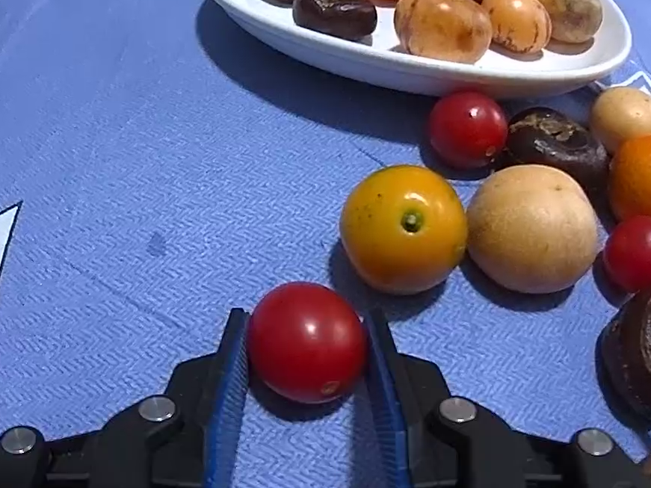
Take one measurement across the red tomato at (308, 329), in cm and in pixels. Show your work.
Real size ~ 3.0 cm
Edge pixels: (299, 403), (314, 283)
Size in the image = sqrt((314 - 299)**2 + (403 - 283)**2) = 121 px
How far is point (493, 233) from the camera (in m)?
0.127
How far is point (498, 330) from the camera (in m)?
0.128
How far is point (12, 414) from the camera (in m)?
0.109
